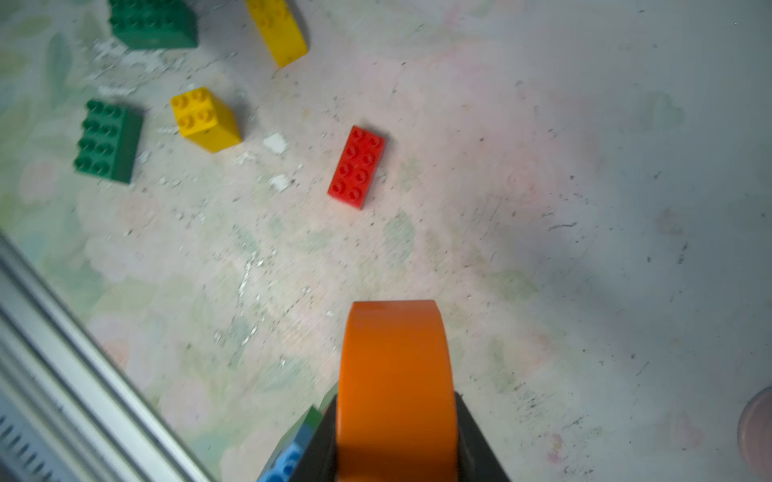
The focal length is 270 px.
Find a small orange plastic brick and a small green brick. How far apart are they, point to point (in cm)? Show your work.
Small orange plastic brick: at (395, 430), depth ≈ 7.0 cm
Small green brick: at (108, 141), depth ≈ 24.6 cm
Gap in the image plane ≈ 28.9 cm
Depth gap = 24.6 - 7.0 = 17.6 cm
Total distance = √(gap in the image plane² + depth gap²) = √(28.9² + 17.6²) = 33.8 cm
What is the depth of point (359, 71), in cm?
27.2
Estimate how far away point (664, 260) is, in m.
0.275
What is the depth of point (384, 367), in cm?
7.6
